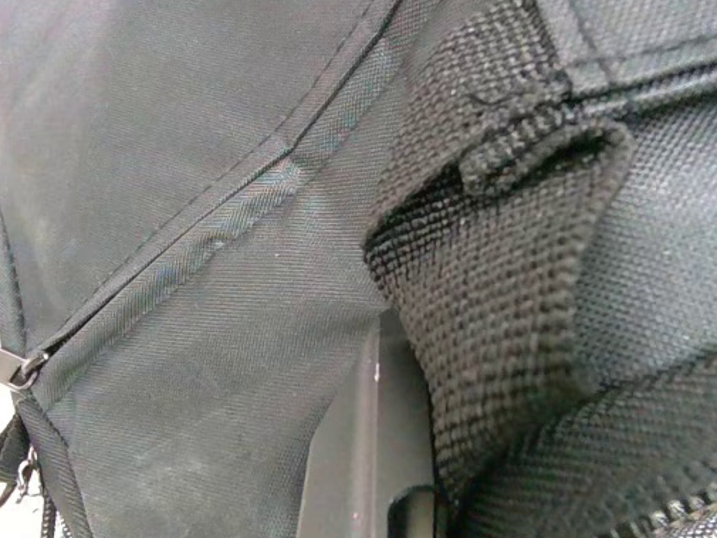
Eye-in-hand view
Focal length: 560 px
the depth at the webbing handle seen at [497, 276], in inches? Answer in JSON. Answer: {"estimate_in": 2.5}
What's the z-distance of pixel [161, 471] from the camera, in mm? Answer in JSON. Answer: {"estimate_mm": 124}
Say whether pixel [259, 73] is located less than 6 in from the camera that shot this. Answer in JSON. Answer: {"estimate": true}
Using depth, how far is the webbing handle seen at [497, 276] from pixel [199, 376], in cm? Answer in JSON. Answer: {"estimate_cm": 7.8}
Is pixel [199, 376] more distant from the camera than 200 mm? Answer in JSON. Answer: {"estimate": false}
